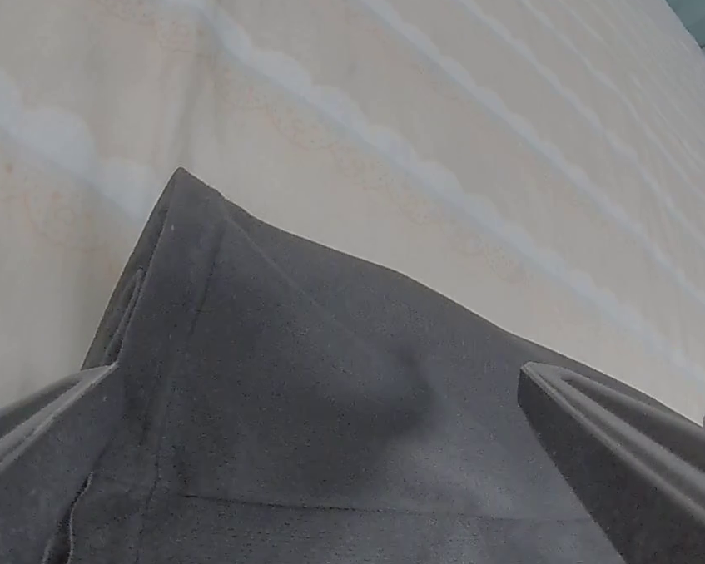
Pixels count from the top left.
Q: between the surface at (583,407) and the surface at (434,86) which is further from camera
[A] the surface at (434,86)
[B] the surface at (583,407)
A: A
Q: Estimate how far from the lens the surface at (486,89) is.
[A] 230 mm
[B] 111 mm
A: A
Q: Camera-wise, the surface at (409,32) or the surface at (145,22), which is closer?
[A] the surface at (409,32)
[B] the surface at (145,22)
A: B
Q: depth check: the surface at (103,304) vs the surface at (554,218), which is farther
[A] the surface at (554,218)
[B] the surface at (103,304)
A: A
Q: distance from the surface at (583,407) to the surface at (409,32)?
[A] 309 mm
[B] 200 mm
A: B
